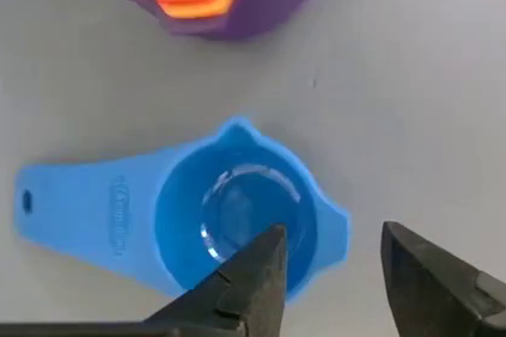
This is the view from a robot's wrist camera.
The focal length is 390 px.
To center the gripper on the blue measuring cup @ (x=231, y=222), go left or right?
For the blue measuring cup @ (x=231, y=222), it's left.
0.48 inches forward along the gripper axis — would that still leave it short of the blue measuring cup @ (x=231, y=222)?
Yes.
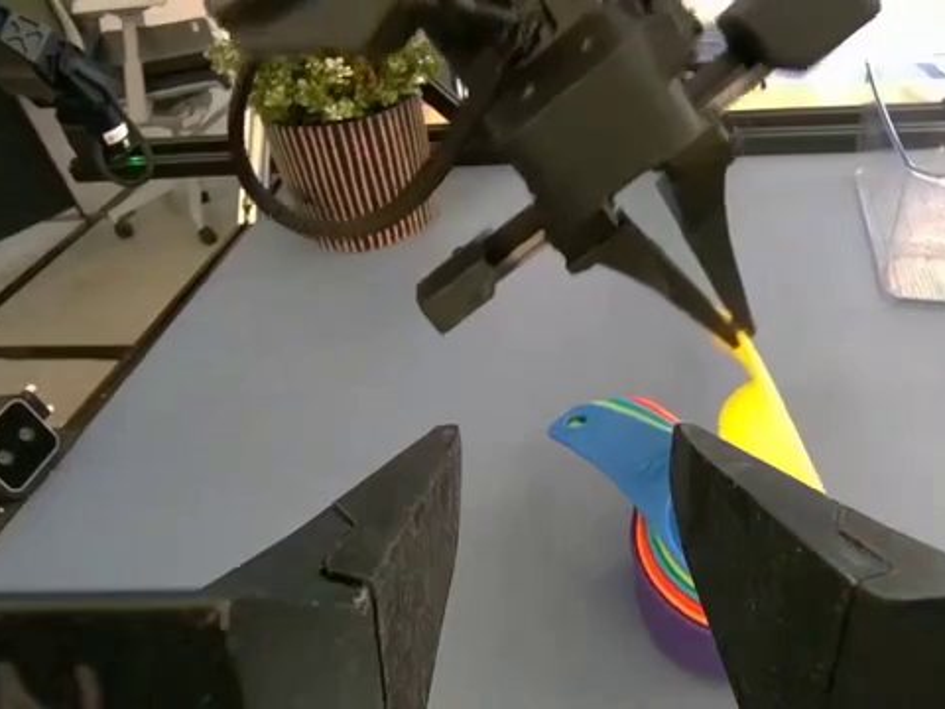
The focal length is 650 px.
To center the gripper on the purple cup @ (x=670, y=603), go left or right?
For the purple cup @ (x=670, y=603), it's right.
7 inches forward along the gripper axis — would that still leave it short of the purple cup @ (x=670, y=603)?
No.
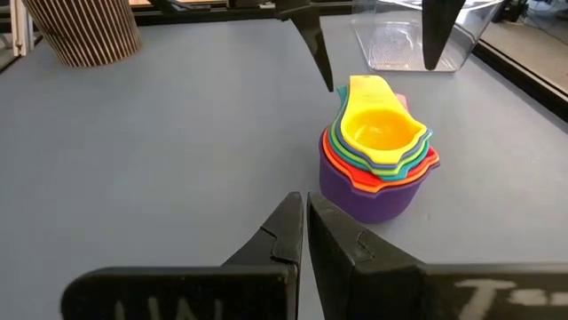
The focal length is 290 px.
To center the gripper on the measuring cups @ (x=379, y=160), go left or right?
For the measuring cups @ (x=379, y=160), it's right.
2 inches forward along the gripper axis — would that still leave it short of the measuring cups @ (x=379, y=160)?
Yes.
